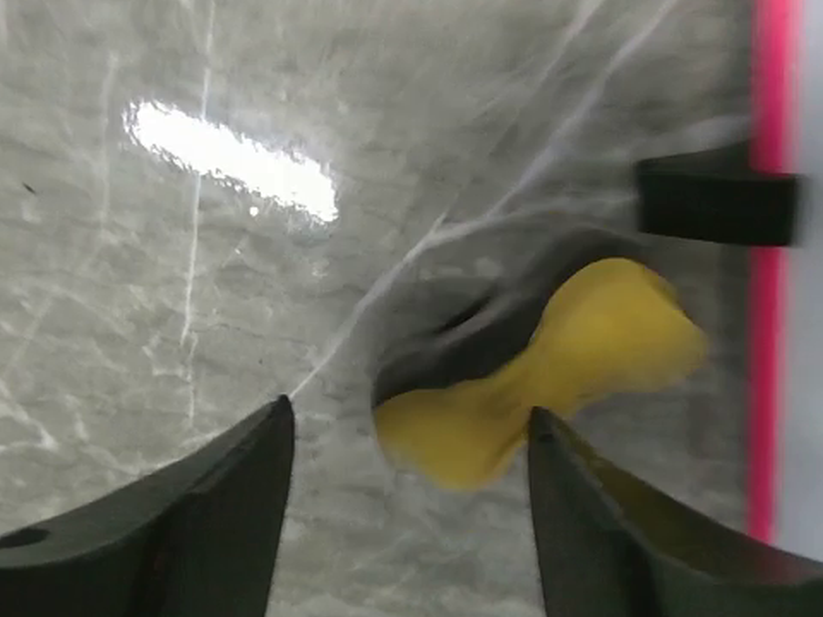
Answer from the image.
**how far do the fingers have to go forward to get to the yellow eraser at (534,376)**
0.010 m.

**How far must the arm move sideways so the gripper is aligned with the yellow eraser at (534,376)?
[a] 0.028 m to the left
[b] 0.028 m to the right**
[b] 0.028 m to the right

